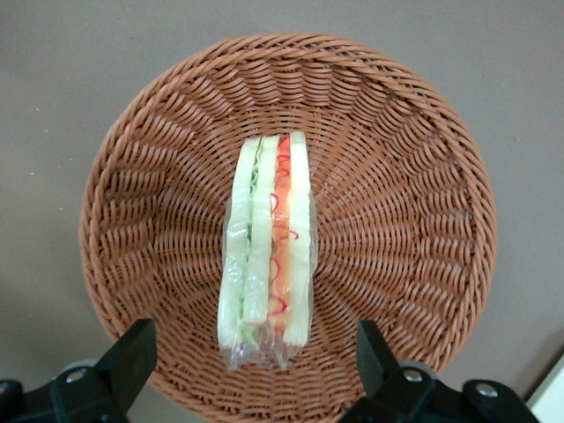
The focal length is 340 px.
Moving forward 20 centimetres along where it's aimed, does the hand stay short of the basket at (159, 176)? No.
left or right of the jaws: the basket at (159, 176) left
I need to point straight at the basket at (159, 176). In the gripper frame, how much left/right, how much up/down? Left by 8.6 centimetres / up by 6.5 centimetres.
